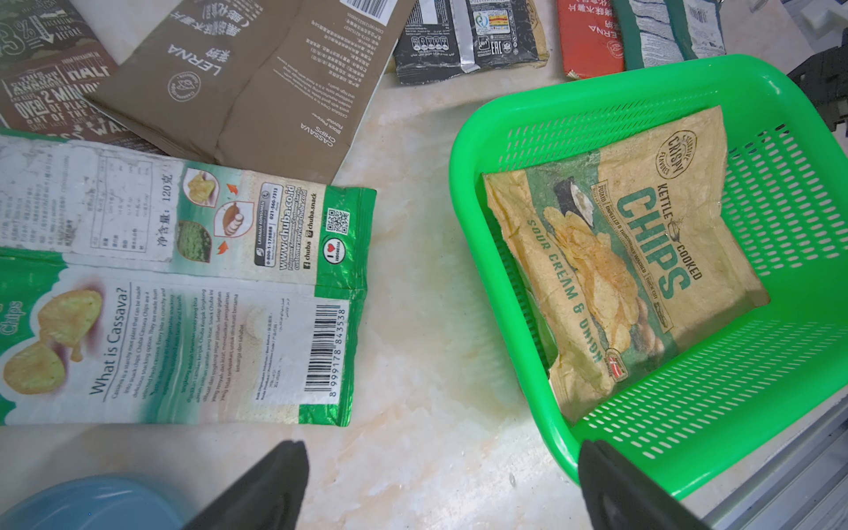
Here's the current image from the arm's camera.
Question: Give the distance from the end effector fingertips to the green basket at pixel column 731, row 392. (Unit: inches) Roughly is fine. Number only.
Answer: 10

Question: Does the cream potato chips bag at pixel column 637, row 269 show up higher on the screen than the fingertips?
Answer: yes

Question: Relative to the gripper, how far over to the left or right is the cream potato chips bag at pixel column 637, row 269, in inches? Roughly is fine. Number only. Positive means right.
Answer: 8

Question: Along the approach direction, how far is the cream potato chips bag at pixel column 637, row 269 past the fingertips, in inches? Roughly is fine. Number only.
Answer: 8

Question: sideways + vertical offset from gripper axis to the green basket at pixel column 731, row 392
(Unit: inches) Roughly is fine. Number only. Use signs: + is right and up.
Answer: 9, -3

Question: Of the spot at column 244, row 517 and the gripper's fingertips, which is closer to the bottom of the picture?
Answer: the spot at column 244, row 517

